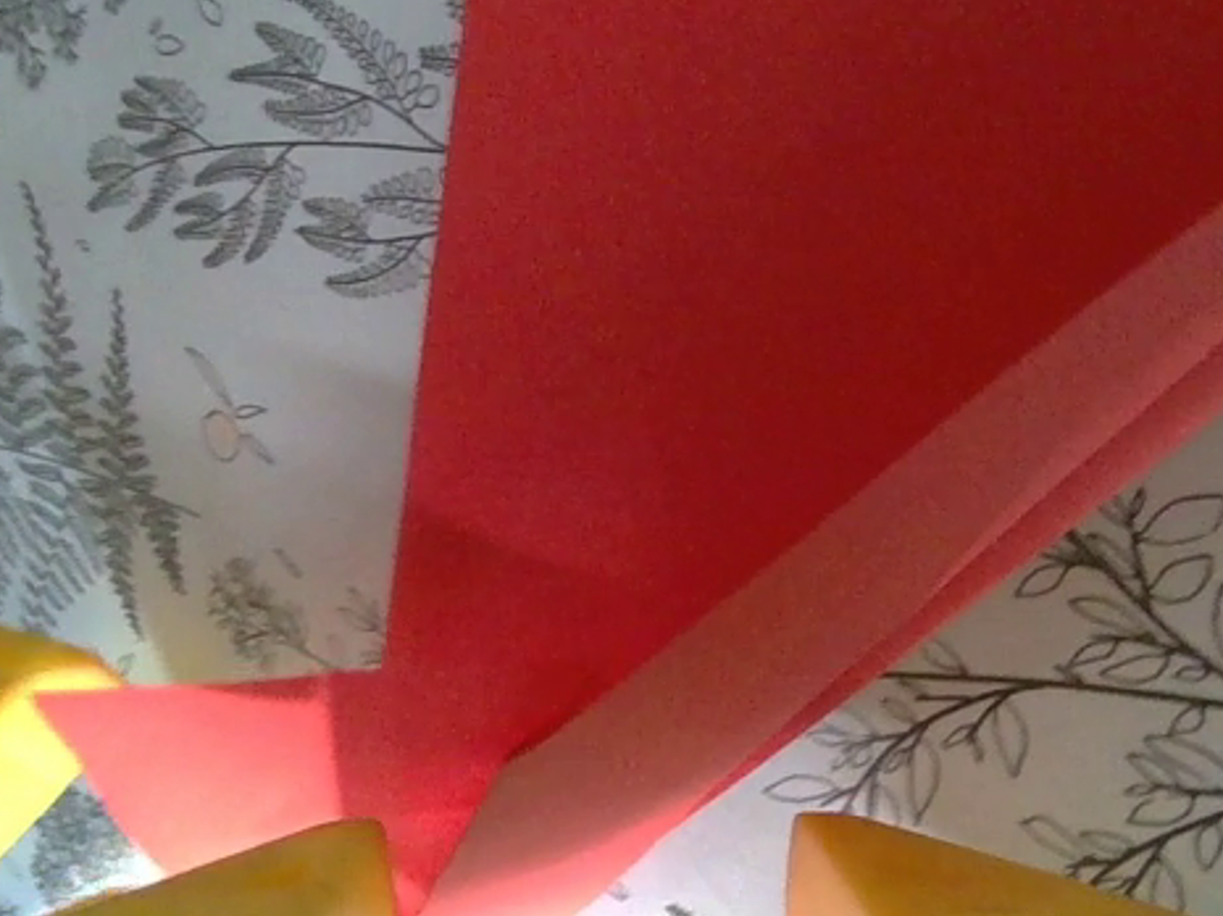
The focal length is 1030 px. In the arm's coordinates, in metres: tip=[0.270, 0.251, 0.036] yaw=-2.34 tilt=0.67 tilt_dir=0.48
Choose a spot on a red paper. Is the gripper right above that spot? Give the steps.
Red paper: at (819, 125)
Where the gripper would land: (694, 783)
Error right in the image ≈ 0.010 m
Error up in the image ≈ 0.064 m
Image right, in the arm's axes = (cos(yaw), sin(yaw)) = (cos(-2.34), sin(-2.34)) = (-0.696, -0.718)
Image up, in the arm's axes = (-sin(yaw), cos(yaw)) = (0.718, -0.696)
Move = error right × image right + error up × image up = 0.010 × (-0.696, -0.718) + 0.064 × (0.718, -0.696) = (0.039, -0.052) m
New position = tip + move = (0.270, 0.251) + (0.039, -0.052) = (0.309, 0.199) m
Length of the move = √(0.039² + (-0.052)²) = 0.065 m
Lined up (within 0.02 m)? 0.065 ≥ 0.02, so no
